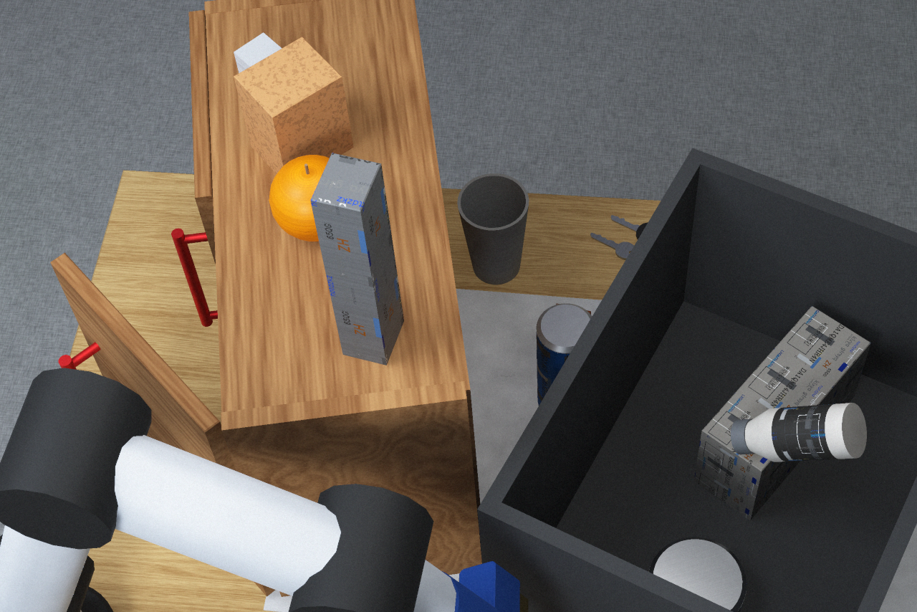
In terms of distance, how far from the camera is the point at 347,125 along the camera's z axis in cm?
128.5

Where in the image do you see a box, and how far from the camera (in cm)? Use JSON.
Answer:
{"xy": [780, 381], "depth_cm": 140.6}

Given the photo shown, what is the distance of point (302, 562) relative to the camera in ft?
3.462

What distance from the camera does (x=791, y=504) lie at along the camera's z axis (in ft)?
4.740

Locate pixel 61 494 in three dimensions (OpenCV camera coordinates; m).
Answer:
(-0.251, 0.119, 1.000)

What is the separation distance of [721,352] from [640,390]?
0.297 ft

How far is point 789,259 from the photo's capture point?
1.434m

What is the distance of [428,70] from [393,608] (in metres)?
1.698

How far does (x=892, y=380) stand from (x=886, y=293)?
0.131 meters

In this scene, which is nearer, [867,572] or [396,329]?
[396,329]

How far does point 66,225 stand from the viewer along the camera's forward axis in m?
2.500

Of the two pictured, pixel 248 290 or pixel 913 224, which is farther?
pixel 913 224

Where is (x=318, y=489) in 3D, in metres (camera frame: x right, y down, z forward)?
(-0.112, 0.146, 1.262)

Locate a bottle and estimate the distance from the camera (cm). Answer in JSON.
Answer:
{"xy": [803, 433], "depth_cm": 129.9}

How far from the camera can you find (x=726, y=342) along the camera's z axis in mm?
1545

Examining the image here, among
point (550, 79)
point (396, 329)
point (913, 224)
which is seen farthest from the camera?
point (550, 79)

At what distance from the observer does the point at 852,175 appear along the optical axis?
97.49 inches

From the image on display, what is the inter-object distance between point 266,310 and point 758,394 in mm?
455

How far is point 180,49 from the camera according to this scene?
8.850 feet
